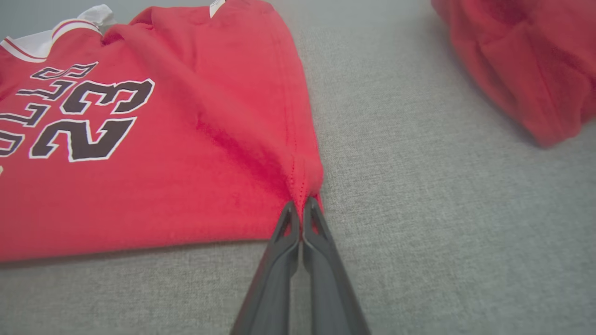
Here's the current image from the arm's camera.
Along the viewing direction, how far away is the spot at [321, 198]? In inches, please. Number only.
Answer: 4.7
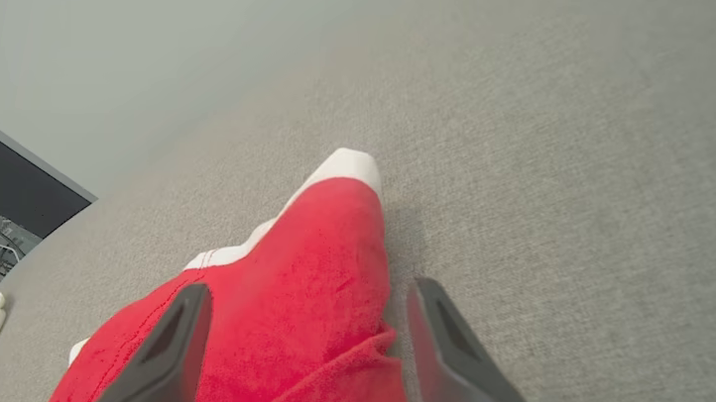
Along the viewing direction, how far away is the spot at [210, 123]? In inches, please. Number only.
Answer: 16.6
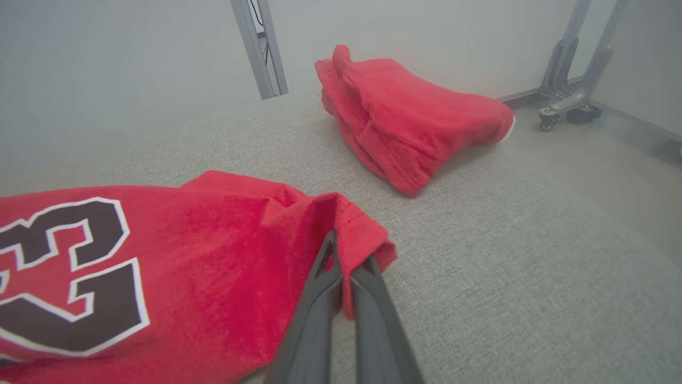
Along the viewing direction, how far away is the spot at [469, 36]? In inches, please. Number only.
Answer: 28.0
